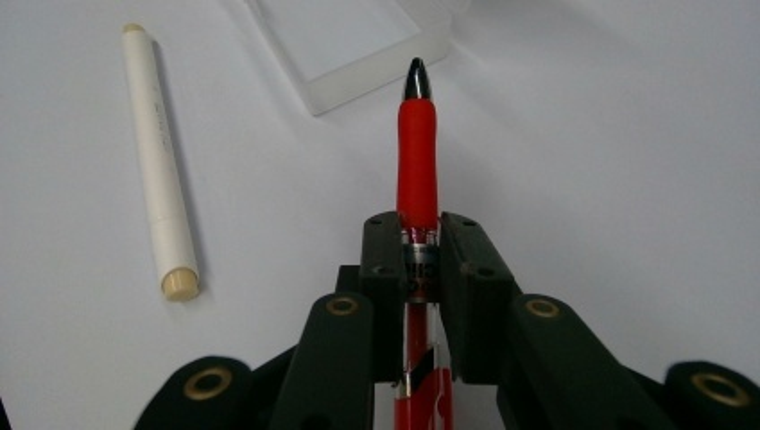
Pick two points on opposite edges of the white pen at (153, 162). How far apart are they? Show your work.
True size ~ 1.3 cm
Edge pixels: (140, 165), (173, 159)
Size in pixels = sqrt((173 - 140)**2 + (165 - 159)**2) = 34 px
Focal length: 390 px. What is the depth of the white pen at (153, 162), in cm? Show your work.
Depth = focal length * true size / size in pixels = 390 * 1.3 / 34 = 14.9 cm
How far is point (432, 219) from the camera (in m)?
0.091
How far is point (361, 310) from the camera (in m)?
0.066
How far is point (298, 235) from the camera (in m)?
0.145
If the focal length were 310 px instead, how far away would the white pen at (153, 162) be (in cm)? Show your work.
Depth = focal length * true size / size in pixels = 310 * 1.3 / 34 = 11.9 cm
